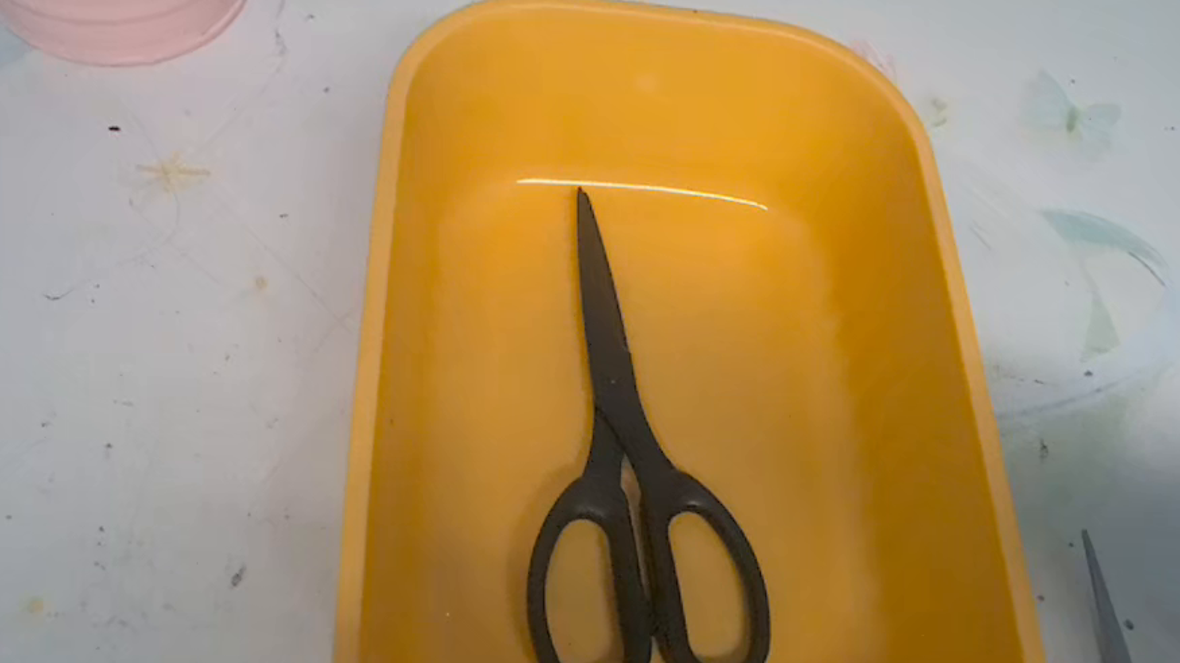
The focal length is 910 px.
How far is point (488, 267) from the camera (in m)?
0.307
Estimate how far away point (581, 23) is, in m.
0.287
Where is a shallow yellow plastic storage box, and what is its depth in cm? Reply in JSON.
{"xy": [746, 150], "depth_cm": 32.6}
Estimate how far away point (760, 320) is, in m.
0.318
